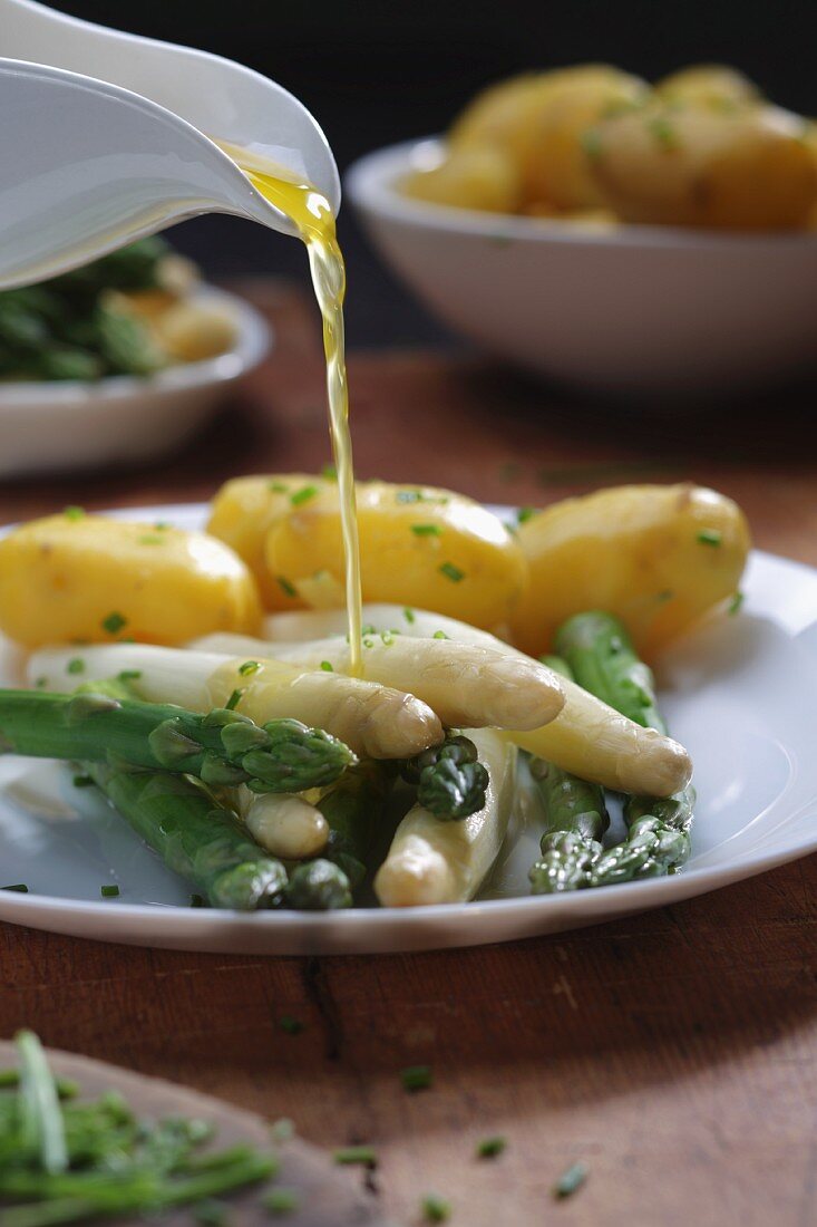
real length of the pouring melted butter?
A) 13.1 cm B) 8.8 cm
A) 13.1 cm
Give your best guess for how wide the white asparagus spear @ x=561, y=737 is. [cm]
1.9 cm.
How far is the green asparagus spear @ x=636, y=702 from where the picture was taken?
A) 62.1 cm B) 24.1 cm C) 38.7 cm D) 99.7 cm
A) 62.1 cm
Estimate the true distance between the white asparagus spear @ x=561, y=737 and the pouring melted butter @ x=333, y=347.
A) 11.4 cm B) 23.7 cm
A) 11.4 cm
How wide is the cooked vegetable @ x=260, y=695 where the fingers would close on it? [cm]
1.5 cm.
